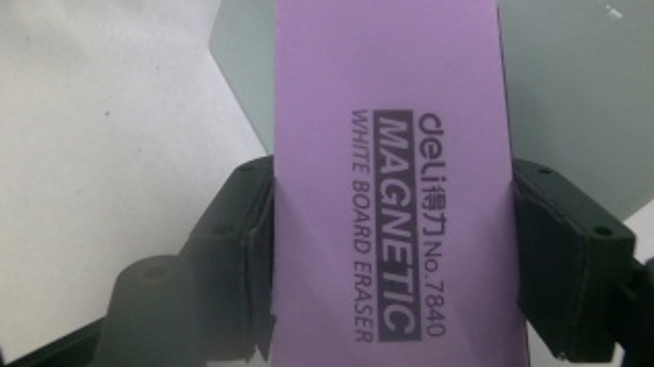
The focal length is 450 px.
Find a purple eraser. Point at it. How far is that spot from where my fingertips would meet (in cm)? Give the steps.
Where the fingertips would meet: pixel (385, 197), depth ≈ 11.2 cm
Purple eraser: pixel (401, 328), depth ≈ 8.5 cm
Forward = object depth - fingertip depth = 8.5 - 11.2 = -2.7 cm
Right of the fingertips ≈ 0.1 cm
Down from the fingertips ≈ 2.3 cm
Straight-line distance = sqrt(forward^2 + right^2 + down^2) = sqrt((-2.7)^2 + 0.1^2 + 2.3^2) = 3.5 cm
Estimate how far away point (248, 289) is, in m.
0.073
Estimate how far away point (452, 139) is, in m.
0.089
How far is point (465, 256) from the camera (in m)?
0.086
